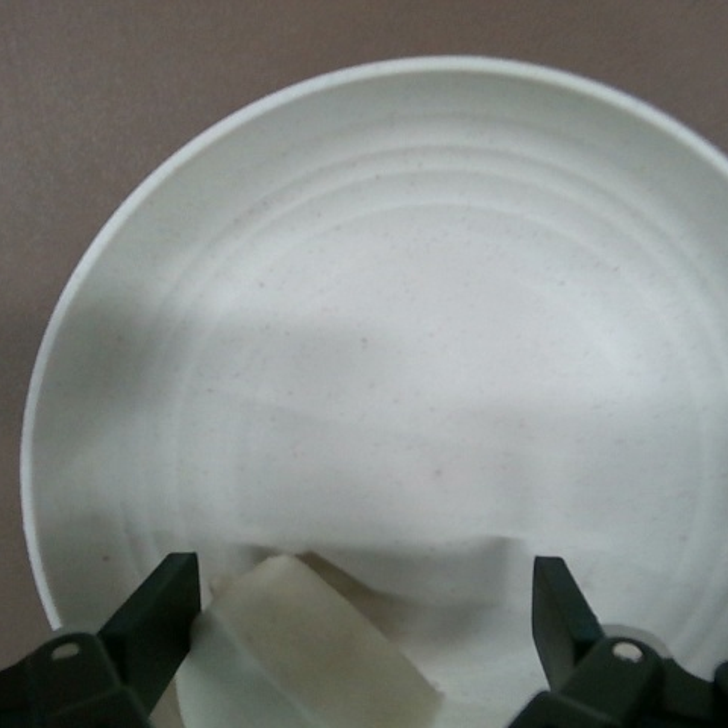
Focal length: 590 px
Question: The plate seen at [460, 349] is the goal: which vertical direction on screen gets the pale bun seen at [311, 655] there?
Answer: up

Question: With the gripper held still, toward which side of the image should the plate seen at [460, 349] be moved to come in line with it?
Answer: left

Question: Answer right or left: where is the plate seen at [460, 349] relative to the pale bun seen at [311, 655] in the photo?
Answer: right

